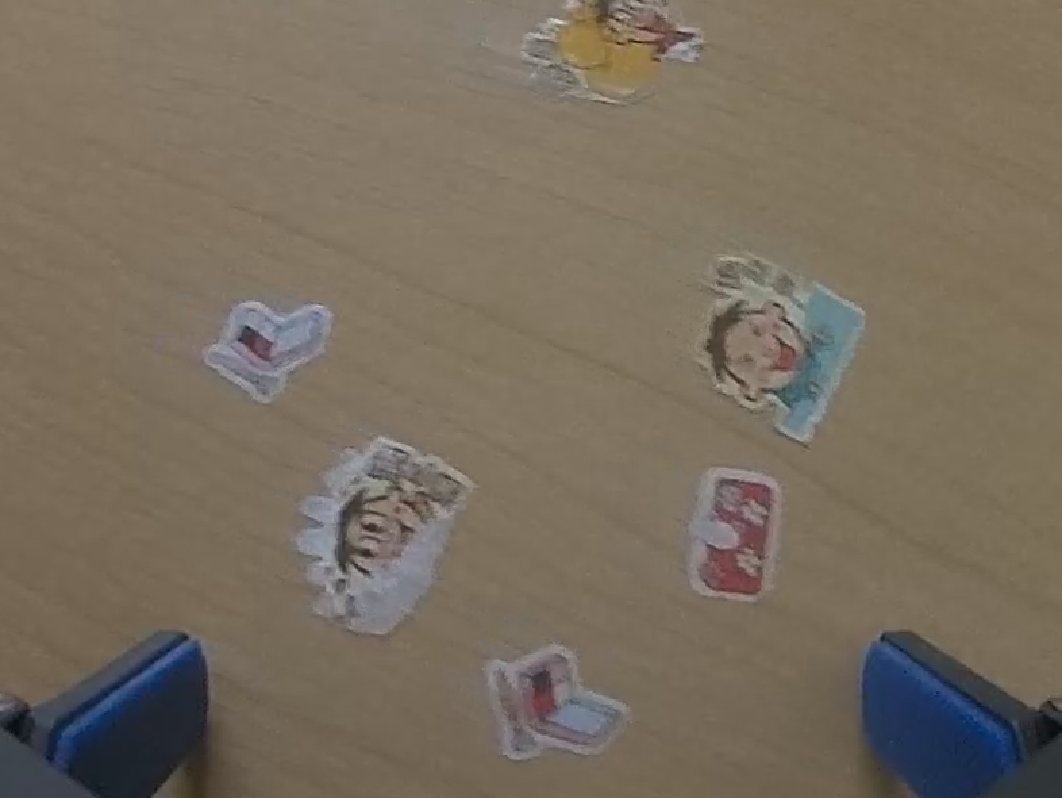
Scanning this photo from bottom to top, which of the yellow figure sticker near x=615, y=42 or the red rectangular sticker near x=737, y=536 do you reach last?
the yellow figure sticker
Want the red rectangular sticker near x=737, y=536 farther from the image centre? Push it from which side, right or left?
left
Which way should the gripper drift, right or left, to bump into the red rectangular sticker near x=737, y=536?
right
